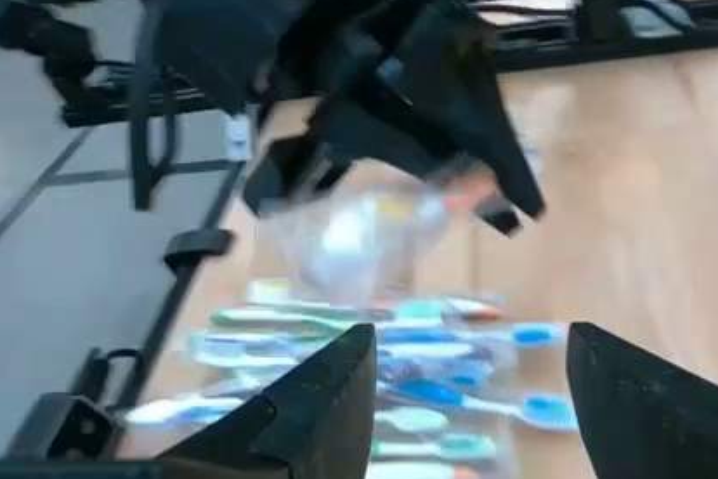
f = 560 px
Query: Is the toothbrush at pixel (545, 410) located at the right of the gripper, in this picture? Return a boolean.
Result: True
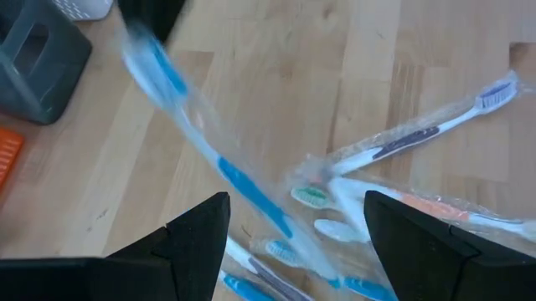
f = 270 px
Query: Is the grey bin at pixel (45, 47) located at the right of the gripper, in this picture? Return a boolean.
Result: False
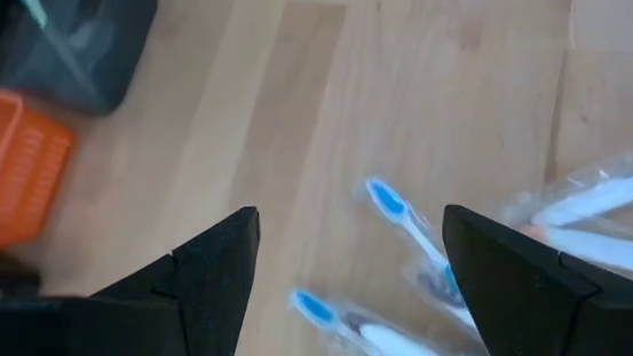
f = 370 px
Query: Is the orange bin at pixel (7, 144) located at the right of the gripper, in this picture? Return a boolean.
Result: False
